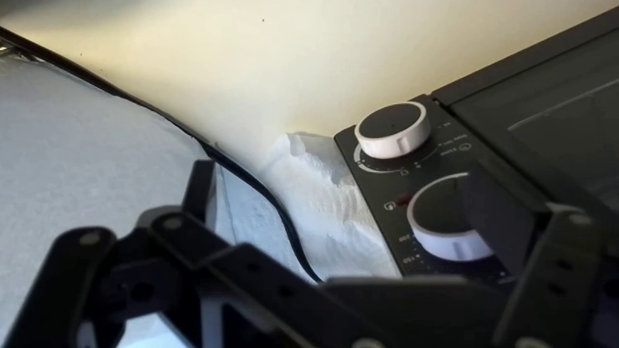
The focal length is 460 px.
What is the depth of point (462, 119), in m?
0.273
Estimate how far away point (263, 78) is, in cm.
33.0
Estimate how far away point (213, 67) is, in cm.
32.8
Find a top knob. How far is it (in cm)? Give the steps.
Location: (393, 131)
Edges: (359, 142), (427, 120)
Apparent size = sqrt((427 - 359)^2 + (142 - 120)^2) = 71 px
True size: about 3.9 cm
Distance = focal length * true size / apparent size = 460 * 3.9 / 71 = 25.3 cm
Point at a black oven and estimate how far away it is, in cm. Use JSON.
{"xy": [545, 118], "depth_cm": 25.1}
